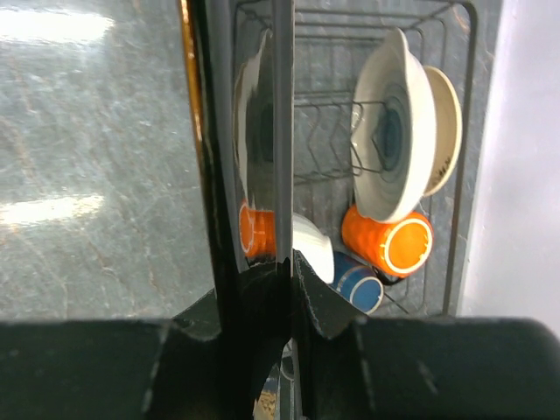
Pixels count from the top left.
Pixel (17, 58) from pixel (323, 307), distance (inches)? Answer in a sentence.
Measured point to point, pixel (17, 58) and pixel (323, 307) are 15in apart.
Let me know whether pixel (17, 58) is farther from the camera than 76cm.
No.
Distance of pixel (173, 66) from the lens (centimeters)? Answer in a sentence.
Pixel (173, 66) sits 37cm from the camera.
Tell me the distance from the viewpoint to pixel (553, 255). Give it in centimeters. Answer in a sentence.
Pixel (553, 255) has a depth from the camera of 52cm.
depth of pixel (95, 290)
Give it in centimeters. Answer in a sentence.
From where the picture was taken, pixel (95, 290) is about 40cm away.
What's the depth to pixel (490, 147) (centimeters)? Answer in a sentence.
The estimated depth of pixel (490, 147) from the camera is 58cm.
